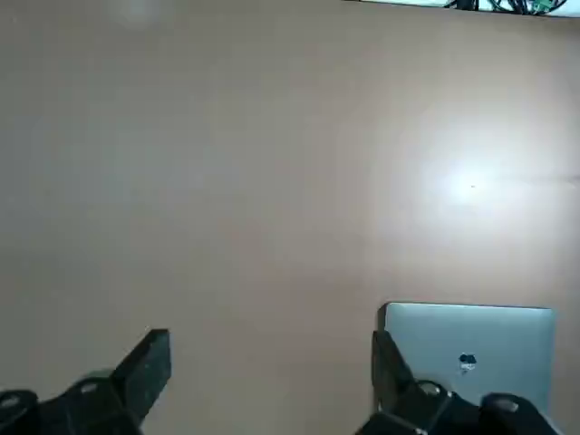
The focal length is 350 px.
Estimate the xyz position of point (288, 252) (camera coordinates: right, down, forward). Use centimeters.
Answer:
(-0.5, 5.2, 61.2)

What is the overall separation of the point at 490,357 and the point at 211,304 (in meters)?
0.50

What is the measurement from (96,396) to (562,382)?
2.612 feet

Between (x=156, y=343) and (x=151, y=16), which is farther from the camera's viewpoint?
(x=151, y=16)

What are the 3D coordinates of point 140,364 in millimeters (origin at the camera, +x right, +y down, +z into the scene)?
(-49, 47, 115)

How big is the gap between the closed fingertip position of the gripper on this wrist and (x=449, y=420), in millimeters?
83

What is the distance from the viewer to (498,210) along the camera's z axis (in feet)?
2.00

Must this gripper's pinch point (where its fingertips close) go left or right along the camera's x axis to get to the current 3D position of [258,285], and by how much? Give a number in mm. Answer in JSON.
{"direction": "left", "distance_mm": 49}

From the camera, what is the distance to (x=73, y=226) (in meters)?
0.60

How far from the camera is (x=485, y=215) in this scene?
610 millimetres

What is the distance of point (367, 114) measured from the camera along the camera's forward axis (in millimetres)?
600

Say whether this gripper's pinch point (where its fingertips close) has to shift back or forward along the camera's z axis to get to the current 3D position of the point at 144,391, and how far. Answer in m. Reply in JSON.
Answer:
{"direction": "back", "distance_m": 0.038}

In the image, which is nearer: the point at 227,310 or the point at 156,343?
the point at 156,343

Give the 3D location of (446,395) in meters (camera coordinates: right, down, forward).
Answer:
(0.042, 0.047, 0.094)

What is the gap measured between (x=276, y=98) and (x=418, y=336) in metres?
0.48

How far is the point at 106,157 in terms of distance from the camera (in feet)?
1.97

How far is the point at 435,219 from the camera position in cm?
61.0

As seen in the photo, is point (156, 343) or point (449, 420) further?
point (156, 343)

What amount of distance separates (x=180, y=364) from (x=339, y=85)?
0.56 meters

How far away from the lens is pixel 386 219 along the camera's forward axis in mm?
610

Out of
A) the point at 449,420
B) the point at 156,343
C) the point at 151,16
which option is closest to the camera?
the point at 449,420

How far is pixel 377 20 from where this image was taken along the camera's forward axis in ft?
1.94

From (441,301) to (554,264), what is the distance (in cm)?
20.9

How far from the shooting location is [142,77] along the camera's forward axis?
0.59m

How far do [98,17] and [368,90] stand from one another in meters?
0.47

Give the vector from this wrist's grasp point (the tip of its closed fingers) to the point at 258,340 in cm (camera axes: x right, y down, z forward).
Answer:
(-5.0, 15.7, 46.3)

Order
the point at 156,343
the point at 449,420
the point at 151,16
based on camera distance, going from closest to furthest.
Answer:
the point at 449,420
the point at 156,343
the point at 151,16
